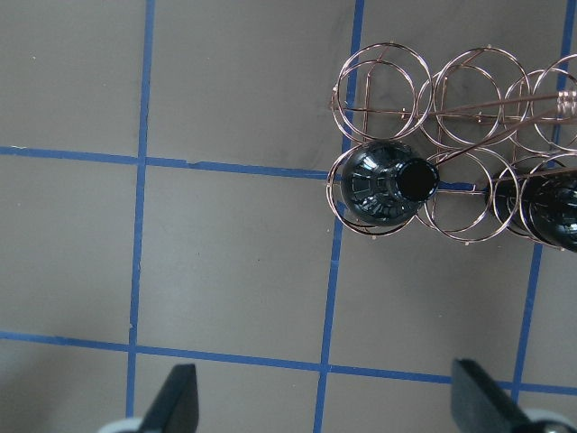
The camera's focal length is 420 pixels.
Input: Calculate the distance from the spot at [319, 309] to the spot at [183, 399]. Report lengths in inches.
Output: 16 in.
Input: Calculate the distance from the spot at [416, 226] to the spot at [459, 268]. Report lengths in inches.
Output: 3 in.
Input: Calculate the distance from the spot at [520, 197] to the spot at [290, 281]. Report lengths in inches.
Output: 11 in.
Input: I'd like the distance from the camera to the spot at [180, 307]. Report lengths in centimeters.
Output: 52 cm.
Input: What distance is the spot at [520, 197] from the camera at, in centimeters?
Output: 38 cm.
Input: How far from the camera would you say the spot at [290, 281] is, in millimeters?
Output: 510 mm.
